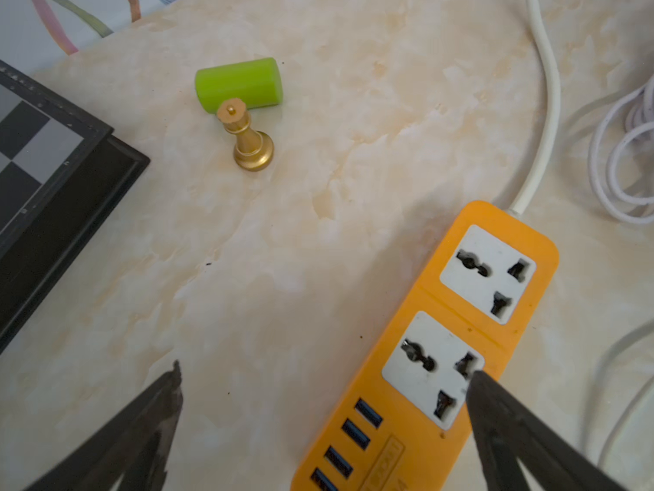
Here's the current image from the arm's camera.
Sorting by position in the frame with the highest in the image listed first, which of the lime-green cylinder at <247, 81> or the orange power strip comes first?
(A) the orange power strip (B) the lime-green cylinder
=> (B) the lime-green cylinder
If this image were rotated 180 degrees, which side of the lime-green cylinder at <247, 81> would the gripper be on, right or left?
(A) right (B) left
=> (B) left
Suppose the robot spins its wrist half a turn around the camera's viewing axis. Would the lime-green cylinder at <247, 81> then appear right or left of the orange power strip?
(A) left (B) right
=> (B) right
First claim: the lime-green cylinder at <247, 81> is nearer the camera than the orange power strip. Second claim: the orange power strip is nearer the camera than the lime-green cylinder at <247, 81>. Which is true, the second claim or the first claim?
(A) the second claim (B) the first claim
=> (A) the second claim
